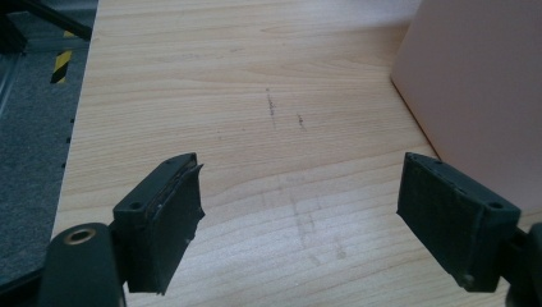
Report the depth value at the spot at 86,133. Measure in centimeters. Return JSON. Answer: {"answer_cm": 20}
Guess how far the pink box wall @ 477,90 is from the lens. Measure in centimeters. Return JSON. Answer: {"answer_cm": 17}
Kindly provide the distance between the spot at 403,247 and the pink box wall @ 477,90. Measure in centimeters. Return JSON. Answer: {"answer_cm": 11}
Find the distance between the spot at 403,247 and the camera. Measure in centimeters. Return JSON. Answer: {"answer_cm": 17}
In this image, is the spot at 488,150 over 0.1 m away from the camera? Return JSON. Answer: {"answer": true}
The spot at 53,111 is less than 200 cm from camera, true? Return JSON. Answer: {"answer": true}
